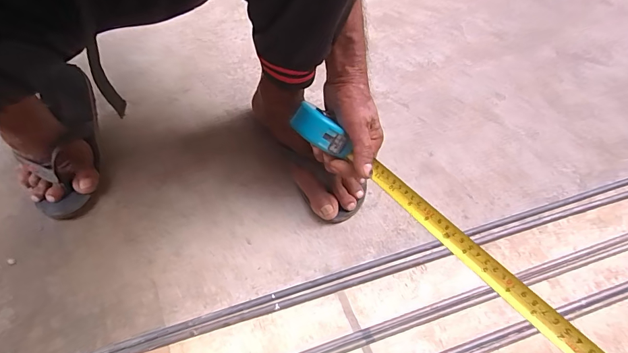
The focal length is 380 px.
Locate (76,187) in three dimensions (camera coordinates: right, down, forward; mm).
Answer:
(-338, 16, 527)

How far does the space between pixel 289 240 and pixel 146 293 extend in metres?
0.198

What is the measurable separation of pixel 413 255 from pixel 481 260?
0.463 feet

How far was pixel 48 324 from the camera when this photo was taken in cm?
46.2

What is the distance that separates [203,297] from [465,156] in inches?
17.16

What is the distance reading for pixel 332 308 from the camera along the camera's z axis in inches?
18.44

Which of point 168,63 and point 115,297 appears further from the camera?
point 168,63

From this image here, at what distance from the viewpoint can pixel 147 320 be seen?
1.497ft

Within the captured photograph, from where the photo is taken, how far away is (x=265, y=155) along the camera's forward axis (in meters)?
0.569

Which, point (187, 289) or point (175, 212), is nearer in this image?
point (187, 289)

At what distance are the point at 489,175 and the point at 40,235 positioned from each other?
0.664 meters

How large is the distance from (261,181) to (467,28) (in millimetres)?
507

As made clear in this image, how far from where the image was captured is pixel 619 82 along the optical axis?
0.681 m

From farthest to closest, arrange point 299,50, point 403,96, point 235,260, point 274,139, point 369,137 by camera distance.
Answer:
point 403,96 → point 274,139 → point 235,260 → point 369,137 → point 299,50

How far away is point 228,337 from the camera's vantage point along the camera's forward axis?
44.9 centimetres

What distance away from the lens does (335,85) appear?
0.467 metres

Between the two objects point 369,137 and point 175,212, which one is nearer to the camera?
point 369,137

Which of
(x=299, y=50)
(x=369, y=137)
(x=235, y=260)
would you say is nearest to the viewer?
(x=299, y=50)

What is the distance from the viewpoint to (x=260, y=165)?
1.856 ft

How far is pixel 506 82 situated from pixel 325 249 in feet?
1.443

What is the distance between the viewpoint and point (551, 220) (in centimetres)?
52.5

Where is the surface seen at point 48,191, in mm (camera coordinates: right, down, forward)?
(-374, 21, 520)

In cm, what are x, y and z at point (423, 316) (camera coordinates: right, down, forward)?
(13.3, 16.9, 45.2)
